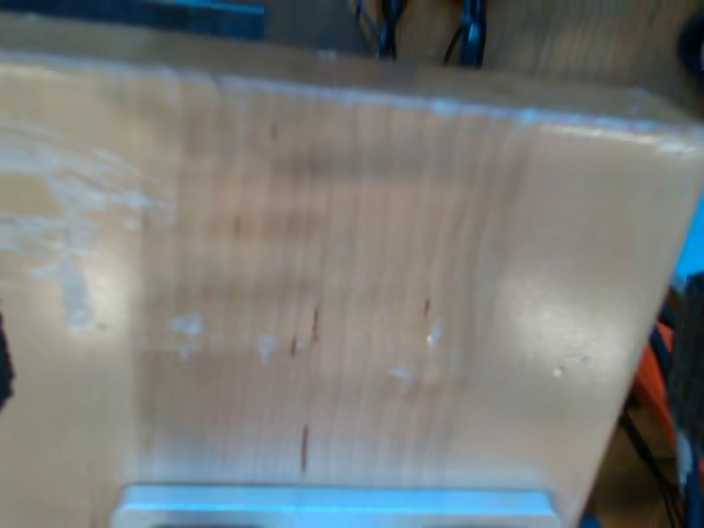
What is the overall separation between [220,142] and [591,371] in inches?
4.24

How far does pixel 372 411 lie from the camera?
0.17 m

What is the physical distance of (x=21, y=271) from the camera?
145mm

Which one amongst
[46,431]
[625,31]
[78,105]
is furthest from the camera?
[625,31]

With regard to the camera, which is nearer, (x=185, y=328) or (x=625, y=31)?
(x=185, y=328)

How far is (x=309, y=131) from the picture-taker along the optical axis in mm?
135

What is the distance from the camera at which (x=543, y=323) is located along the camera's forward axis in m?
0.16

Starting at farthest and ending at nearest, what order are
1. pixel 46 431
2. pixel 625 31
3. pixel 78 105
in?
pixel 625 31
pixel 46 431
pixel 78 105

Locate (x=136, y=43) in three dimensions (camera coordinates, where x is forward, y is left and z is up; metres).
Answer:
(0.138, 0.046, 0.045)

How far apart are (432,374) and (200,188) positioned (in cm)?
7.3

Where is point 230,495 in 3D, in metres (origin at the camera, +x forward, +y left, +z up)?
(0.178, 0.034, -0.062)

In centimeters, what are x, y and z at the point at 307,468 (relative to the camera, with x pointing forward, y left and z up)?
(17.9, 1.4, -5.5)

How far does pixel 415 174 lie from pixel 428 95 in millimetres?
17

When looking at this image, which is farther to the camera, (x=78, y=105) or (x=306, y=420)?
(x=306, y=420)

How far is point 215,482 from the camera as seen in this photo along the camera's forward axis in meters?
0.18

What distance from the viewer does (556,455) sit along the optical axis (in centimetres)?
18.4

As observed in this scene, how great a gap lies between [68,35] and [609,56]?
724 millimetres

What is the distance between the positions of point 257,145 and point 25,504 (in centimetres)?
11.6

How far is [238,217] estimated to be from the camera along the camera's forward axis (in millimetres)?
143

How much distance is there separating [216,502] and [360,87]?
0.11 meters

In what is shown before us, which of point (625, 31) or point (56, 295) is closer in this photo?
point (56, 295)

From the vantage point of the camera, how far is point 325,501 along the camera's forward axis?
0.18m

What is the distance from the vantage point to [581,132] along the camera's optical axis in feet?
0.46
